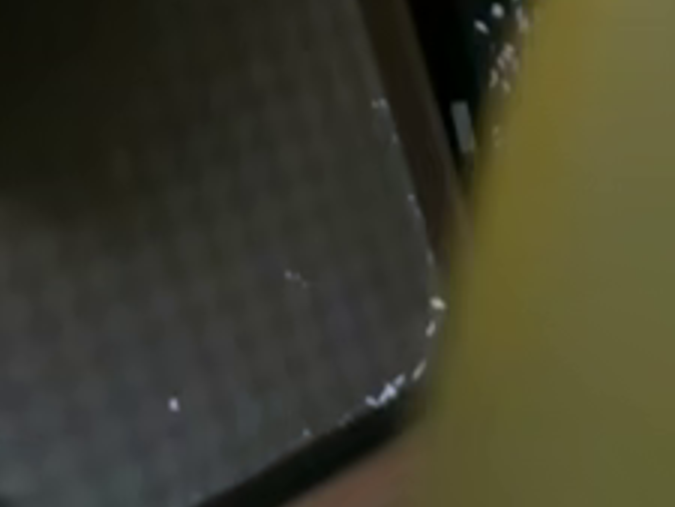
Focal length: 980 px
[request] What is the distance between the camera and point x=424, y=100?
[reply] 42.4 cm
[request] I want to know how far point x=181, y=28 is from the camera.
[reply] 36.7 cm
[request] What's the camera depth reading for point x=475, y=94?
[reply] 44.8 cm
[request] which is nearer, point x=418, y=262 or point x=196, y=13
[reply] point x=196, y=13
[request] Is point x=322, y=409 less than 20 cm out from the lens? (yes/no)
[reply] no
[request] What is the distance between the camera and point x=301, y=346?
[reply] 39.4 cm
